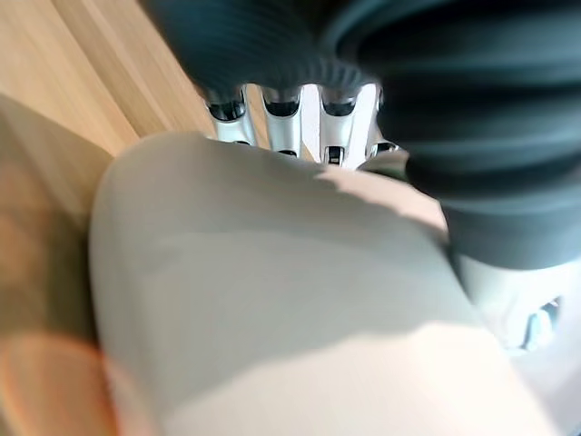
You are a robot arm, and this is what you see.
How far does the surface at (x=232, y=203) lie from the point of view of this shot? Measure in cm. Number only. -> 6.9
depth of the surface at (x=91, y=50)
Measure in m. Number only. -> 0.113
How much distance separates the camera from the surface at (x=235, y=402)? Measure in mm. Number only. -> 91
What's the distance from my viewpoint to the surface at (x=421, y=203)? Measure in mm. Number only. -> 68
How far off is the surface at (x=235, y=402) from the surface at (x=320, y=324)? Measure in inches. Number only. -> 2.4
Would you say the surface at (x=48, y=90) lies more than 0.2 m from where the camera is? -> no
